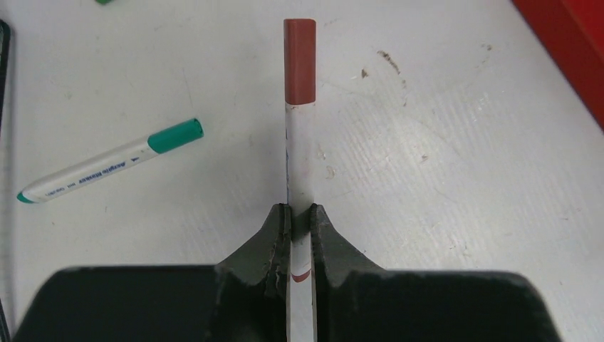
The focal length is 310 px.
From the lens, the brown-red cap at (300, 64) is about 11.2 centimetres away.
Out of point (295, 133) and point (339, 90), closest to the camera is point (295, 133).
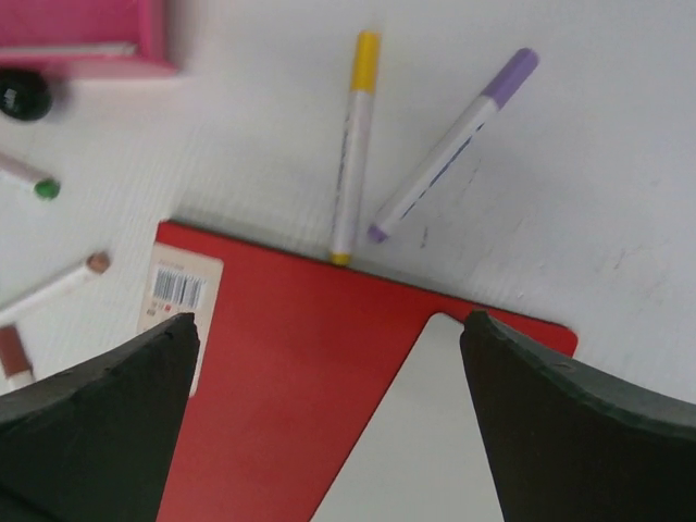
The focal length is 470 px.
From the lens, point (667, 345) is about 24.6 centimetres away.
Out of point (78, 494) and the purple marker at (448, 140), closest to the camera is point (78, 494).
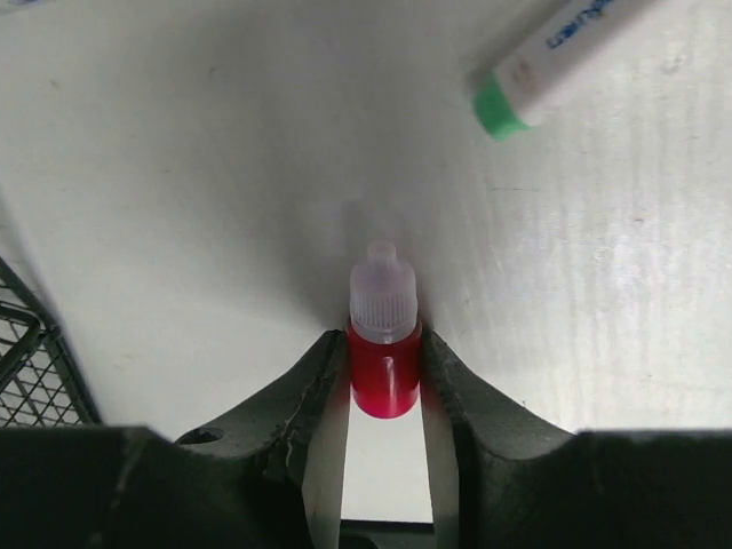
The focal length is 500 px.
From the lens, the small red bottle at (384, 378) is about 13.7 centimetres away.
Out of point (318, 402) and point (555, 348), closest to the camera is point (318, 402).
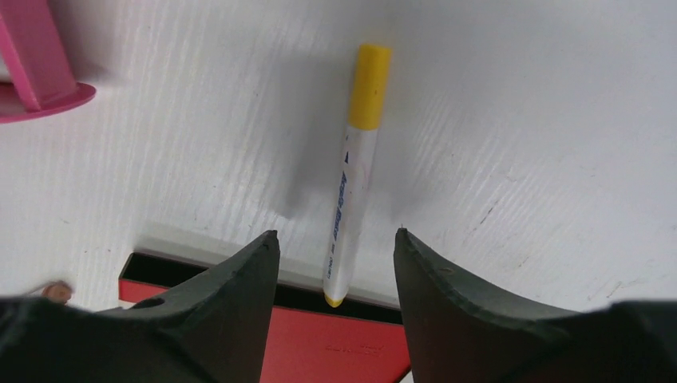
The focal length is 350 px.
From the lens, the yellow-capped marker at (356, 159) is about 14.4 centimetres away.
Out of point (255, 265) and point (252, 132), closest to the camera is point (255, 265).
